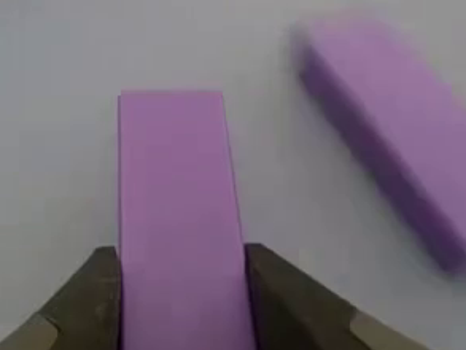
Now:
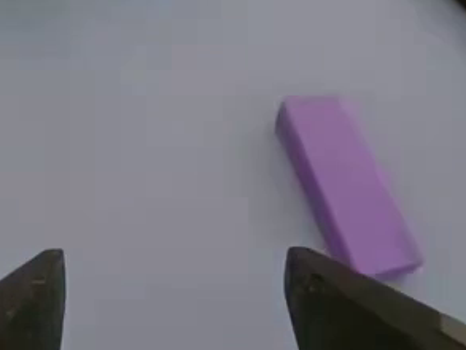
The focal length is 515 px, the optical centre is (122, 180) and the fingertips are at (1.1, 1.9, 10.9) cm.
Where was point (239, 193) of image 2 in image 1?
[260, 161]
